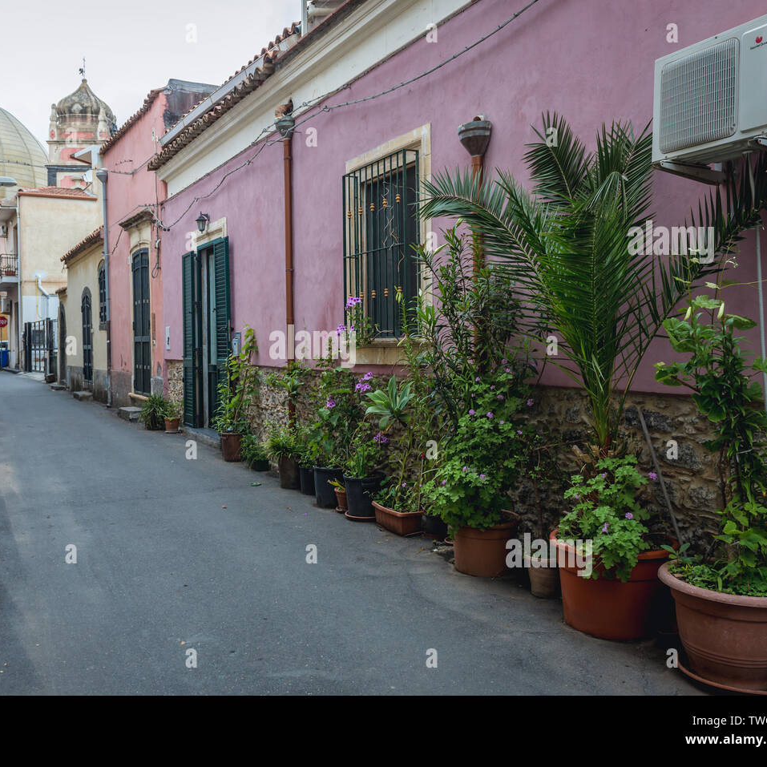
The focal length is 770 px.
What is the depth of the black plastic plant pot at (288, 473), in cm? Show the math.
Edges: (288, 456), (288, 489)
Real size ≈ 35.3 cm
Apparent size = 489 − 456 = 33 px
Depth = focal length × real size / apparent size = 770 × 35.3 / 33 = 823.7 cm
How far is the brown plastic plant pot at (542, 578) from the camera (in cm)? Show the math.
Edges: (542, 561), (542, 598)
Real size ≈ 22.8 cm
Apparent size = 598 − 561 = 37 px
Depth = focal length × real size / apparent size = 770 × 22.8 / 37 = 474.5 cm
